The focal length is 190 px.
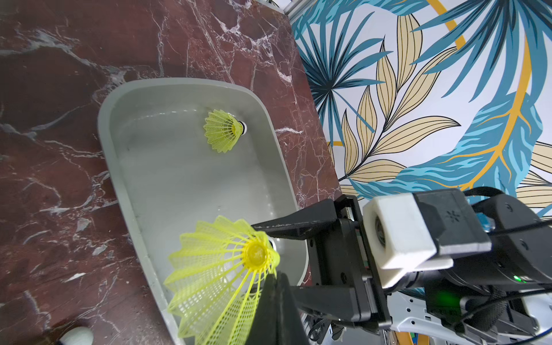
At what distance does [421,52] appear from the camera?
1.633 feet

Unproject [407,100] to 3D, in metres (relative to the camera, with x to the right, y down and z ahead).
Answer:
(0.372, -0.189, 0.545)

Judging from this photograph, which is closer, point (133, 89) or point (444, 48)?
point (133, 89)

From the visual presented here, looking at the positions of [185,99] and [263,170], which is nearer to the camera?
[185,99]

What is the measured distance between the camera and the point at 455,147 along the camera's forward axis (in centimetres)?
50.9

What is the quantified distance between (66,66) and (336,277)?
36.2cm

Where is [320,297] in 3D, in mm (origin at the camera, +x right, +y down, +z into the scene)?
(34, 88, 144)

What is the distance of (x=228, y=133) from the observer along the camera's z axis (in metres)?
0.33

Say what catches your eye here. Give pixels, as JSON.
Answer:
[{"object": "held shuttlecock", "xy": [220, 268]}]

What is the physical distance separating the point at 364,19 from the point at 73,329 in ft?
2.65

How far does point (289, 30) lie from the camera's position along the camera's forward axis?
0.62m

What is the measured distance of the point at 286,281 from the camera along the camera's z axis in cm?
8.6

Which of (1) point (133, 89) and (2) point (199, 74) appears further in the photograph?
(2) point (199, 74)

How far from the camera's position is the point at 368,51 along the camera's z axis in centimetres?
56.9

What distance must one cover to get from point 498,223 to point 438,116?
0.49 metres

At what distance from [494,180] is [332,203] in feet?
1.91

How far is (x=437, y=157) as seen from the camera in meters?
0.54

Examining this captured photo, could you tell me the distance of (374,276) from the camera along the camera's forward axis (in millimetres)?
154
